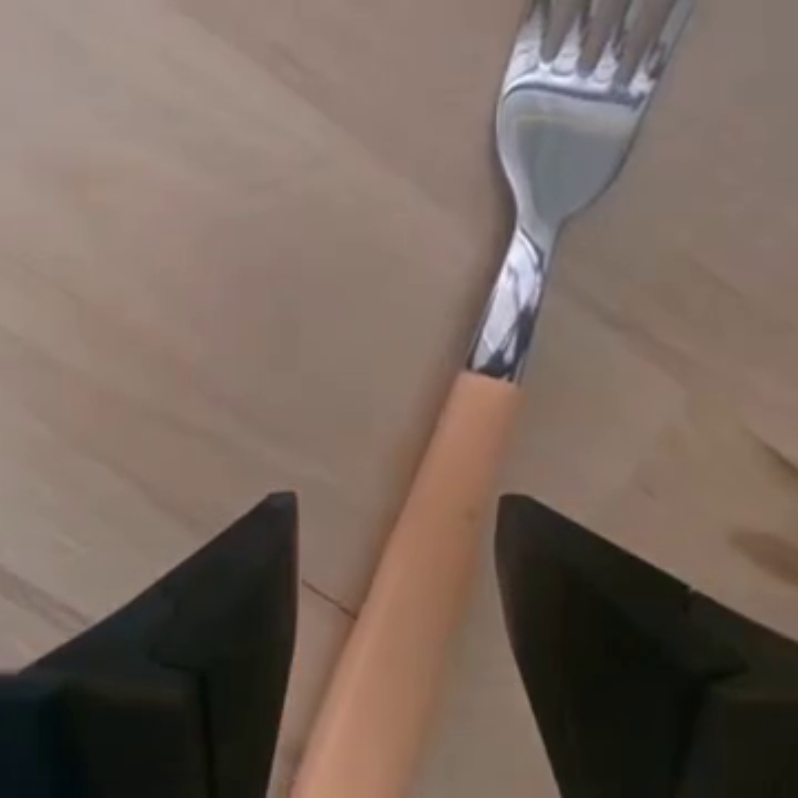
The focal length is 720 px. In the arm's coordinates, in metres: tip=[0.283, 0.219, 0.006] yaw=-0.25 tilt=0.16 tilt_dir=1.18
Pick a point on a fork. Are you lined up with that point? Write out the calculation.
Fork: pixel (586, 69)
Where the gripper would land: (393, 482)
Error right in the image ≈ 0.029 m
Error up in the image ≈ 0.067 m
Image right, in the arm's axes = (cos(yaw), sin(yaw)) = (cos(-0.25), sin(-0.25)) = (0.969, -0.247)
Image up, in the arm's axes = (-sin(yaw), cos(yaw)) = (0.247, 0.969)
Move = error right × image right + error up × image up = 0.029 × (0.969, -0.247) + 0.067 × (0.247, 0.969) = (0.045, 0.058) m
Goal = tip + move = (0.283, 0.219) + (0.045, 0.058) = (0.328, 0.277) m
Distance to move = √(0.045² + 0.058²) = 0.073 m
Lined up (within 0.02 m)? 0.073 ≥ 0.02, so no
